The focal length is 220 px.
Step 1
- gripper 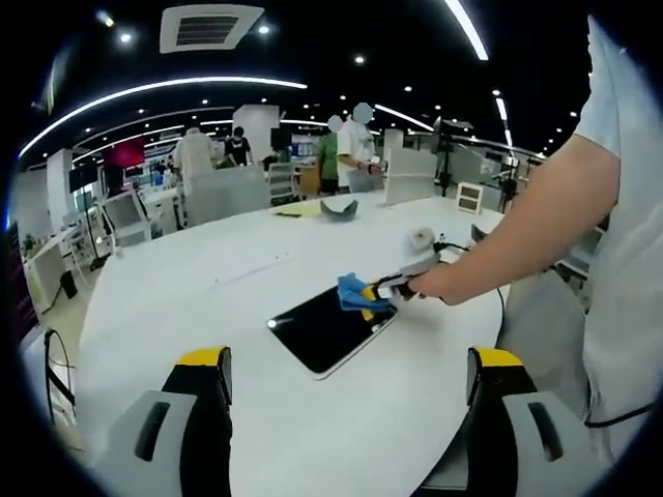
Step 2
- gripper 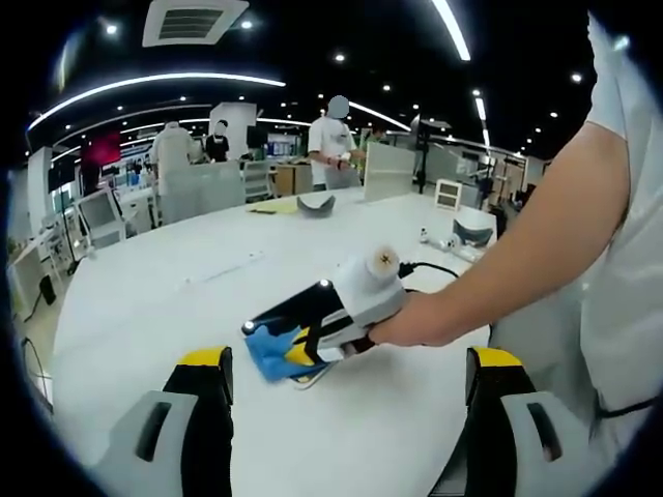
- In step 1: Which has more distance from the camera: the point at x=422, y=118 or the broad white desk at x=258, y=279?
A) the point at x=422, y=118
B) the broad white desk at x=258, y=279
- A
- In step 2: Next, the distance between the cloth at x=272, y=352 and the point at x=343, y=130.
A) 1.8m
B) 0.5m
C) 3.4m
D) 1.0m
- A
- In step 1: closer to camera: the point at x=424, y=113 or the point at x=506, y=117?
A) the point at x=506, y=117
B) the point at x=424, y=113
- A
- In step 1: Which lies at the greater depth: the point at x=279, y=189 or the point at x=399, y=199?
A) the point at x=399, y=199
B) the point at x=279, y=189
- B
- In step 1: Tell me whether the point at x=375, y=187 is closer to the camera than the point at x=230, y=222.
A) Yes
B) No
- B
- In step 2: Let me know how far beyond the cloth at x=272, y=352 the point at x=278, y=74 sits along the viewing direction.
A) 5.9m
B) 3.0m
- B
